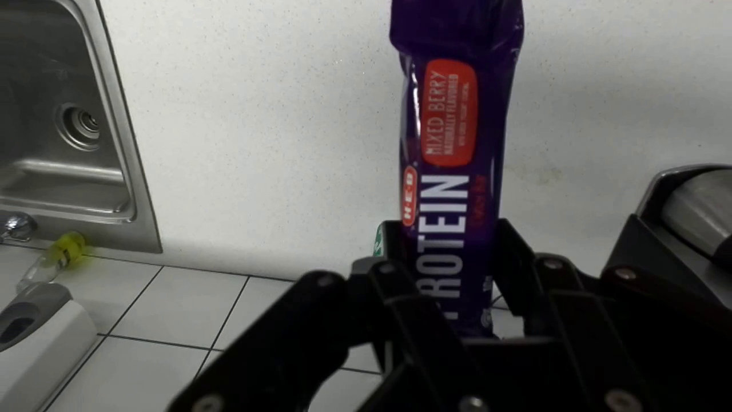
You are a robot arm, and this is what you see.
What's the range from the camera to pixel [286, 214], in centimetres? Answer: roughly 84.6 cm
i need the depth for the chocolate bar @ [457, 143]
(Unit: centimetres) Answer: roughly 14.1 cm
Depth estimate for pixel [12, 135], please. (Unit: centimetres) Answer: roughly 95.6 cm
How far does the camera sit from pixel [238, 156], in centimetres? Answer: roughly 78.7 cm
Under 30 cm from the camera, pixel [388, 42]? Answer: no
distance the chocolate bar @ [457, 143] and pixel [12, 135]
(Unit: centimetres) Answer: roughly 118.3 cm
